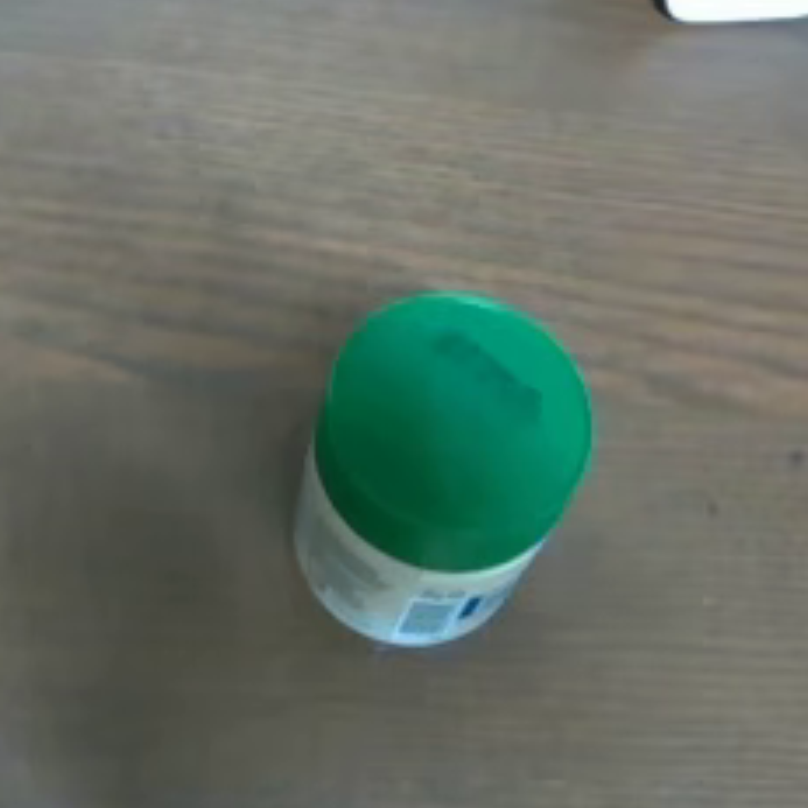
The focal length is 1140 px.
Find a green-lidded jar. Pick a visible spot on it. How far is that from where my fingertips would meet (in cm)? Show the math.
Where the fingertips would meet: at (366, 693), depth ≈ 9.5 cm
Green-lidded jar: at (449, 459), depth ≈ 26.5 cm
Forward = object depth − fingertip depth = 26.5 − 9.5 = 17.0 cm
Right of the fingertips ≈ 1.7 cm
Down from the fingertips ≈ 0.5 cm
Total distance = √(forward² + right² + down²) = √(17.0² + 1.7² + 0.5²) = 17.1 cm
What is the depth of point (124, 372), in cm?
36.2
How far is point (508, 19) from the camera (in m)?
0.484
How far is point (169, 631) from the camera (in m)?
0.317
